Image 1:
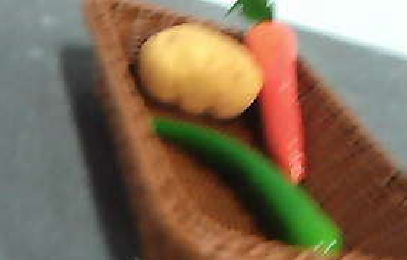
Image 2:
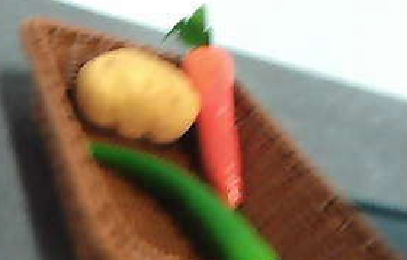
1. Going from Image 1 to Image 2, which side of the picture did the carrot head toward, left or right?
Left.
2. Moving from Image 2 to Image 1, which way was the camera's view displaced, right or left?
Left.
